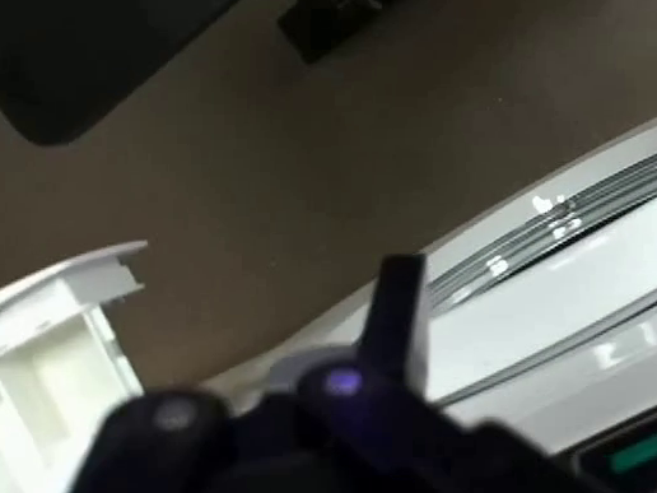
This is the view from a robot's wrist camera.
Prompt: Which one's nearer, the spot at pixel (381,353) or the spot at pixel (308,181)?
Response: The spot at pixel (381,353).

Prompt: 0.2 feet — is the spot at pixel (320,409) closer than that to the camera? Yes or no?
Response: No.

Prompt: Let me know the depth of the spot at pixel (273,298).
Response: ~4.8 feet.

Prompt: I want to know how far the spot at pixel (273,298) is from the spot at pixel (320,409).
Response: ~4.4 feet.

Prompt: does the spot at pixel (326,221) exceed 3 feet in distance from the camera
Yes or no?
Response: Yes.

